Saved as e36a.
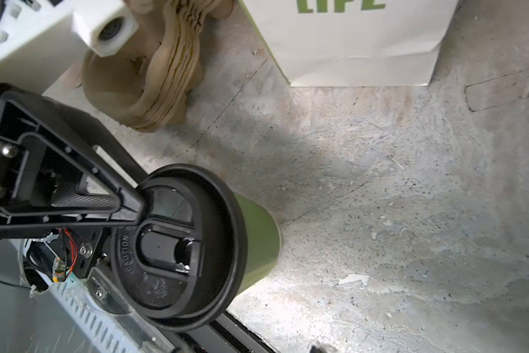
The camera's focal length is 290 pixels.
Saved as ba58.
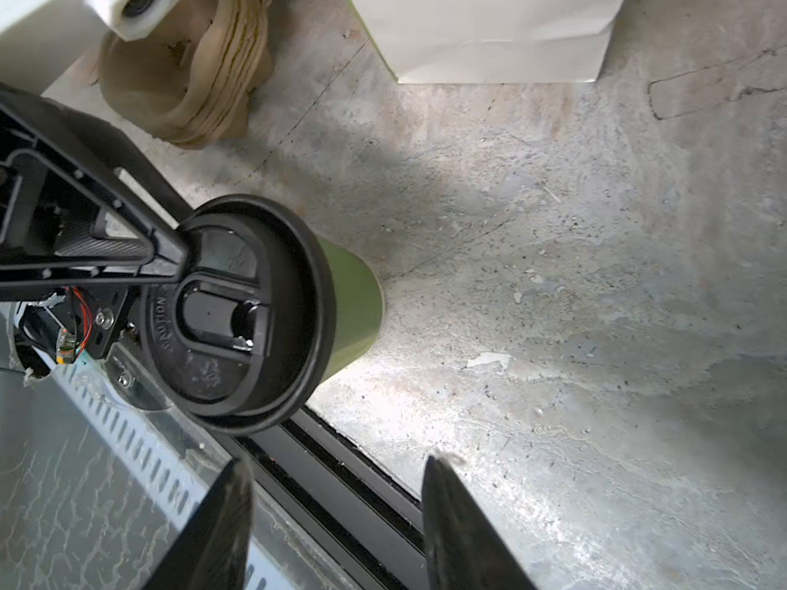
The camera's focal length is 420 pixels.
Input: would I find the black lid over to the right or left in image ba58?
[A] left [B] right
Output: A
